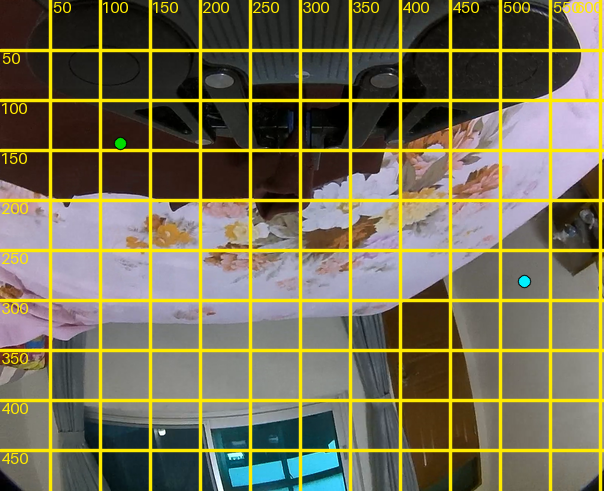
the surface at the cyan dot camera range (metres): 1.63
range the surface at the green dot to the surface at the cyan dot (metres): 2.39
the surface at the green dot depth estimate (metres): 0.20
